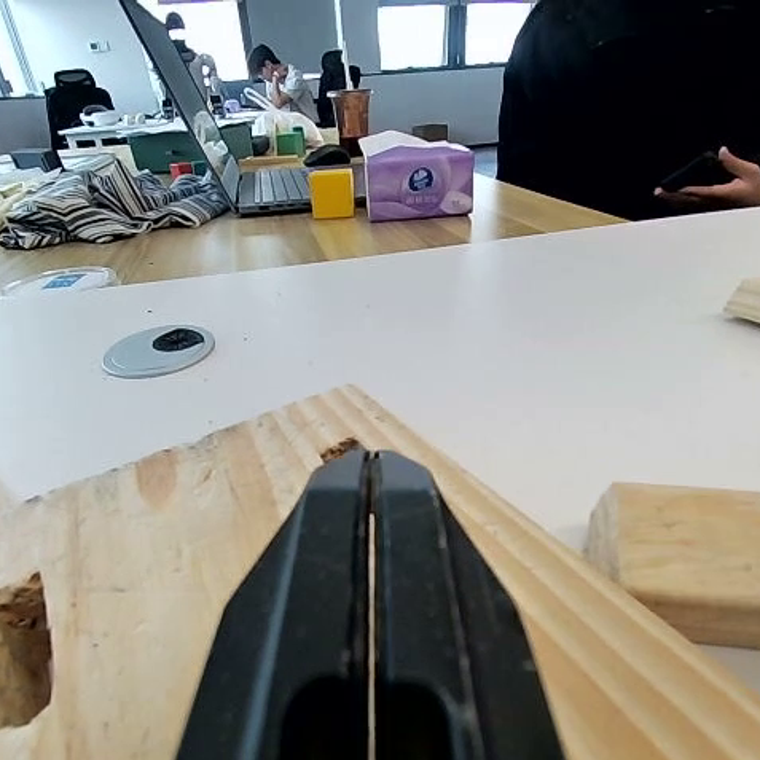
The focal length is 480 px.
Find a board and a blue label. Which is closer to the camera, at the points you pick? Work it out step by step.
Board: pixel (746, 569), depth ≈ 11.3 cm
Blue label: pixel (74, 278), depth ≈ 41.2 cm
Depths: 11.3 < 41.2
Closer to the camera: board
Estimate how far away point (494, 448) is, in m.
0.179
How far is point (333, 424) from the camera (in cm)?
15.7
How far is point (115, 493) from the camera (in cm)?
13.7
